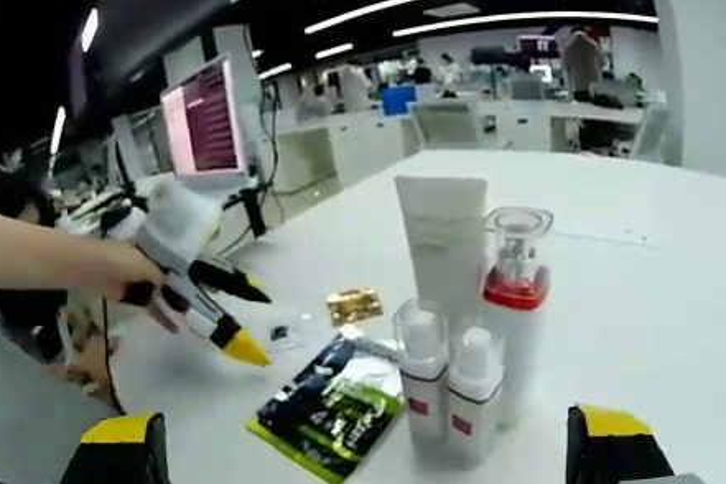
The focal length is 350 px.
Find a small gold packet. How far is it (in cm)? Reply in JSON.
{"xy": [358, 305], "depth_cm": 43.7}
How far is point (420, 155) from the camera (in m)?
1.169
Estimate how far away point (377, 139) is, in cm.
268.2
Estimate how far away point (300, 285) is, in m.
0.511
